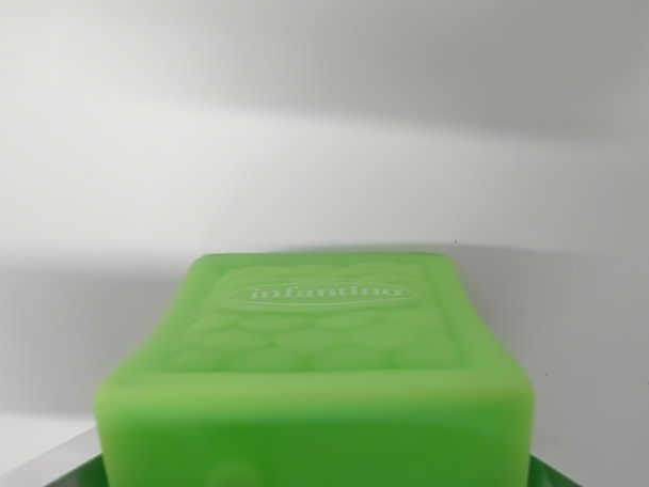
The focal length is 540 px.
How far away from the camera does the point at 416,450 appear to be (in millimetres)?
68

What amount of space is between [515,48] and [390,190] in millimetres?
36

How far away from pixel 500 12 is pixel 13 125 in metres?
0.10

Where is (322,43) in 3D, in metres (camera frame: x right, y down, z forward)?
(0.000, -0.039, 0.106)

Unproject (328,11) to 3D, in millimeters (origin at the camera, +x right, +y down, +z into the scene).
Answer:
(1, -44, 105)

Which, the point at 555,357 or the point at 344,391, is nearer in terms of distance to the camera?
the point at 344,391

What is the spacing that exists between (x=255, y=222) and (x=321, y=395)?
0.06 metres

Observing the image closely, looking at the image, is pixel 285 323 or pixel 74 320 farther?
pixel 74 320

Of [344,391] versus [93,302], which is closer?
[344,391]

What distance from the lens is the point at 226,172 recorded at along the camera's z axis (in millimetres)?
114

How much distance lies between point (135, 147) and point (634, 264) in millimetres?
109

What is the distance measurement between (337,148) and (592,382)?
80mm

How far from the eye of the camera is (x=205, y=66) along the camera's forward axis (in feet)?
0.35

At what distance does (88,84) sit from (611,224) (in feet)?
0.36

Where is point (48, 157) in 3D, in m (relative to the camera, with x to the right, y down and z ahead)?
(-0.057, -0.018, 0.114)

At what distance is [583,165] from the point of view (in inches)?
4.38

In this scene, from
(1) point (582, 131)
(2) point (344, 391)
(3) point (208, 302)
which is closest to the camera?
(2) point (344, 391)

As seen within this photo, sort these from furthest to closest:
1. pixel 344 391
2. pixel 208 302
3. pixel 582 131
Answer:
1. pixel 582 131
2. pixel 208 302
3. pixel 344 391

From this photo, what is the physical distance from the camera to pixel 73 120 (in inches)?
4.39

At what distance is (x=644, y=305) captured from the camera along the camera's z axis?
0.12m

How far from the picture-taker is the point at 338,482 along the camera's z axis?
69 millimetres

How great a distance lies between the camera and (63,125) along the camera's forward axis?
0.367ft

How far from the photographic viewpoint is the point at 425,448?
6.8 centimetres
